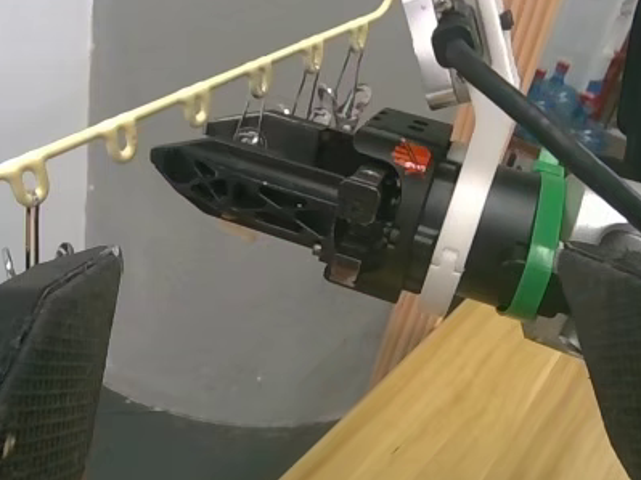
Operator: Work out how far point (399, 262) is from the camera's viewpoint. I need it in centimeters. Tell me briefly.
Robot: 20 centimetres from the camera.
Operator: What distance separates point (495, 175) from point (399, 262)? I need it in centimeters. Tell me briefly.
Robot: That's roughly 4 centimetres.
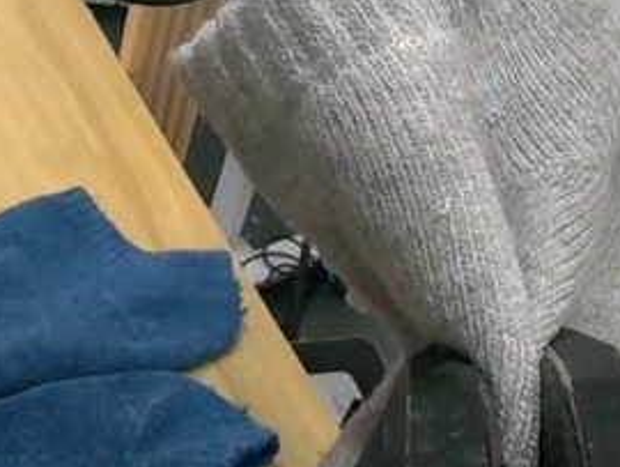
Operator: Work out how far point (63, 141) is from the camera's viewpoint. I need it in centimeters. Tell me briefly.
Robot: 41 centimetres from the camera.
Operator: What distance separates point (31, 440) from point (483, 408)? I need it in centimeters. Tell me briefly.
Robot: That's roughly 22 centimetres.
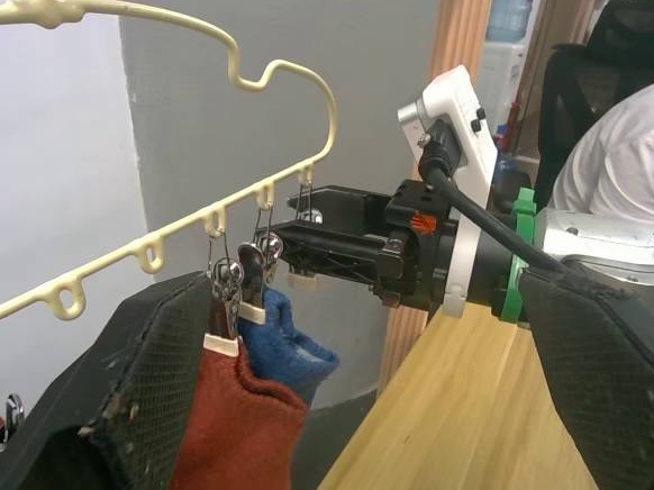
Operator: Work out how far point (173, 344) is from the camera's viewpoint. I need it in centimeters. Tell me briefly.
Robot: 8 centimetres from the camera.
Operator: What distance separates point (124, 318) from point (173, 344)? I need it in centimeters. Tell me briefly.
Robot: That's roughly 1 centimetre.
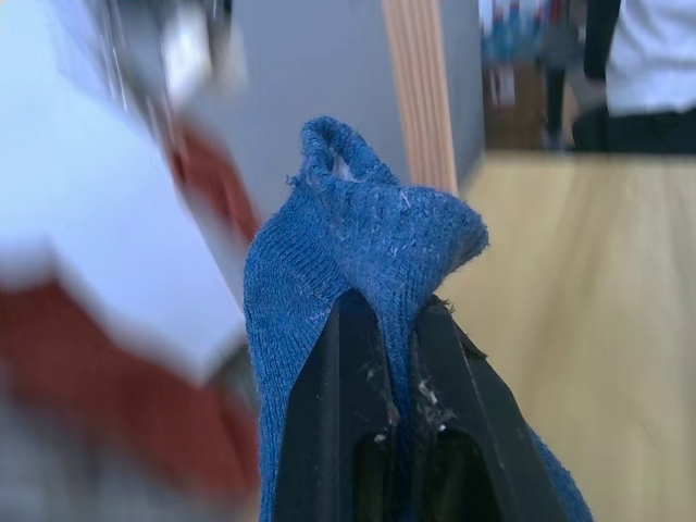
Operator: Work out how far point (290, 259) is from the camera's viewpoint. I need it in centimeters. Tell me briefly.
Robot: 11 centimetres from the camera.
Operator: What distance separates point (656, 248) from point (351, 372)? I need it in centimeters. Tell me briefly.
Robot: That's roughly 35 centimetres.
